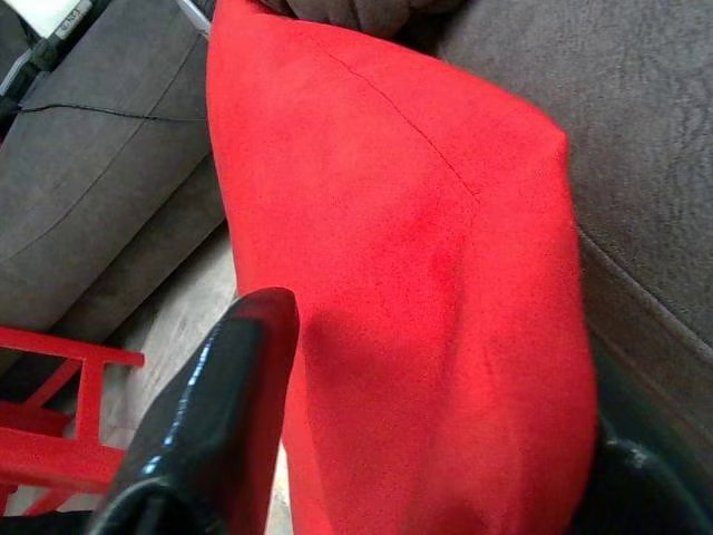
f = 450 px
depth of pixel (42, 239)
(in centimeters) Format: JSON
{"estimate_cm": 83.3}
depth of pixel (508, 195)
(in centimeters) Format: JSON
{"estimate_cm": 8.6}
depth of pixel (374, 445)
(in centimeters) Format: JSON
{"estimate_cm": 9.4}
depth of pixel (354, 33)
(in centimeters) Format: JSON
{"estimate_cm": 18.5}
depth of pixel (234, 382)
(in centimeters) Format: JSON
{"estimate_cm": 6.3}
